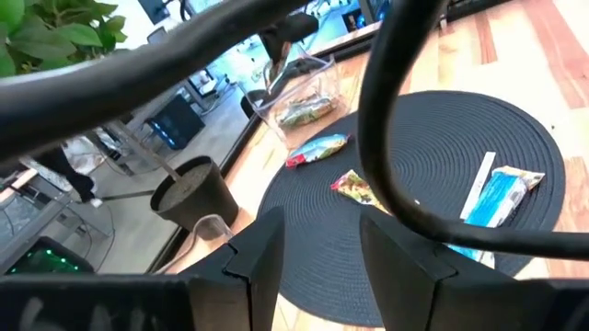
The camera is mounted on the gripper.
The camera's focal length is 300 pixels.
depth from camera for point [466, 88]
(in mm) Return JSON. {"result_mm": 447}
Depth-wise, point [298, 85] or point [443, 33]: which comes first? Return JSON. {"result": "point [443, 33]"}
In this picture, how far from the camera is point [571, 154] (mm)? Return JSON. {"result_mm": 294}
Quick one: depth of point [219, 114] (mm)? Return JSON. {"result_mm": 3720}
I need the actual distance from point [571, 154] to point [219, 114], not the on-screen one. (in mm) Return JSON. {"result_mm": 3702}
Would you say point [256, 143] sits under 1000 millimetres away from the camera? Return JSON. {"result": true}
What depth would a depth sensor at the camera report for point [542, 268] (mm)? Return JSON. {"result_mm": 237}
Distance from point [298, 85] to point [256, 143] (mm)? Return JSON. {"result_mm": 190}
